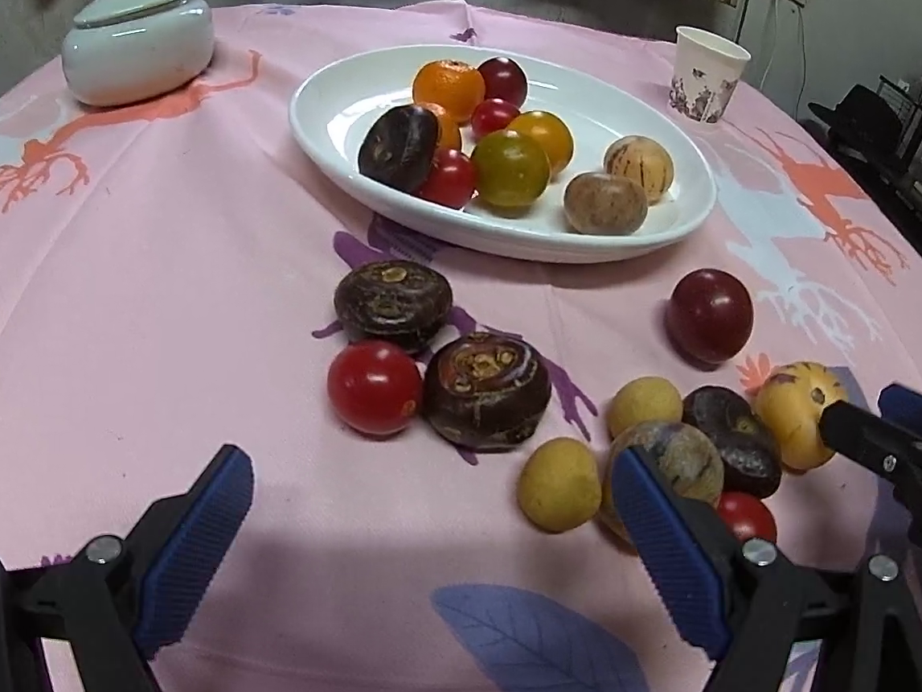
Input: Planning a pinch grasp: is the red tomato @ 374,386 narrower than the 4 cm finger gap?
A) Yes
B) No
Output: A)
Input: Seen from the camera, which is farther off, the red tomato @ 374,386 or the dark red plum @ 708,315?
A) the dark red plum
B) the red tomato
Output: A)
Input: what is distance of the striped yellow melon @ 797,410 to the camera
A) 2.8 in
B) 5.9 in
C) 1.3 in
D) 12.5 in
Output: B)
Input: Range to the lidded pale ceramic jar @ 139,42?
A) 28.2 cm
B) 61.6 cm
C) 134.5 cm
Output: A)
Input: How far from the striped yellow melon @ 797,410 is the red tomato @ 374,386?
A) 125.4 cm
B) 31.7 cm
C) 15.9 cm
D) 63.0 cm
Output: C)
